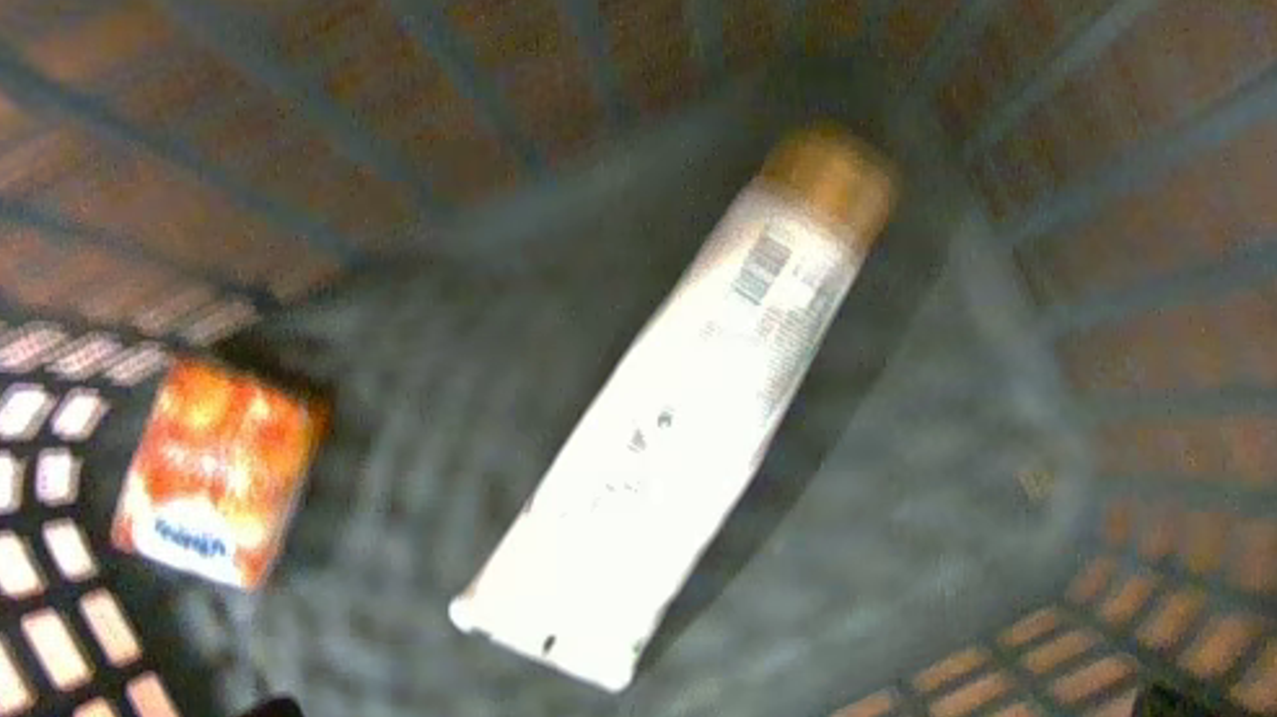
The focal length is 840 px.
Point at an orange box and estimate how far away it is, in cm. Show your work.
Location: (224, 454)
Opposite edges: (182, 569), (252, 379)
Size in the image = sqrt((252 - 182)^2 + (569 - 379)^2) = 202 px
Actual size: about 7.4 cm
Depth = focal length * actual size / size in the image = 840 * 7.4 / 202 = 30.8 cm
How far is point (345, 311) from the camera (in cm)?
32.0
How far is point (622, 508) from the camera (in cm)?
28.7
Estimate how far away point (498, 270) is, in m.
0.32
